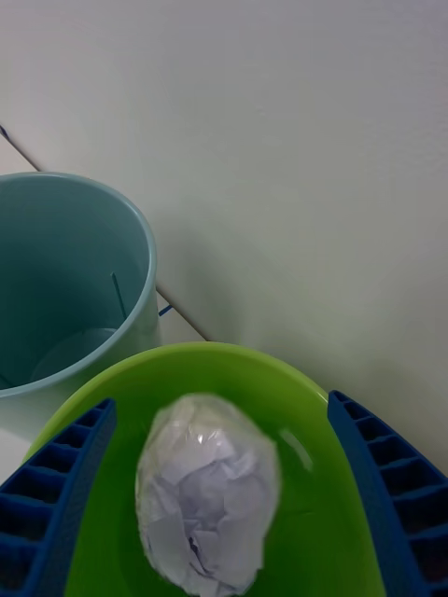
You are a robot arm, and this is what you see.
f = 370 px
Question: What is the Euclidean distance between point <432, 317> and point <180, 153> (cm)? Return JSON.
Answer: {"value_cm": 21.5}

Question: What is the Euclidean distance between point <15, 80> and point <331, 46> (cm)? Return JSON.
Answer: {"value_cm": 47.9}

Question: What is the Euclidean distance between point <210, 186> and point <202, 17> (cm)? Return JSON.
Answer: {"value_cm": 10.7}

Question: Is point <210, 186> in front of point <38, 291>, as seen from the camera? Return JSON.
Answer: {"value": true}

